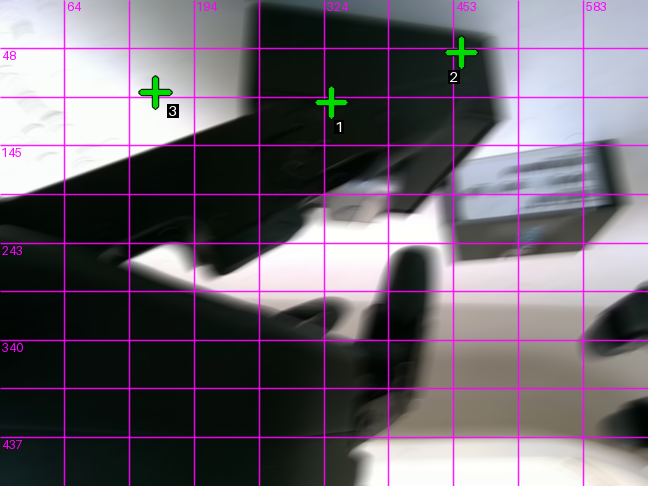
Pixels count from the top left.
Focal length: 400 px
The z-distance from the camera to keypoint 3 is 7 inches.
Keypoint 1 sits 5 inches from the camera.
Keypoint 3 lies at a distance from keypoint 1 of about 4 inches.
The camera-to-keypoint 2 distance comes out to 6 inches.
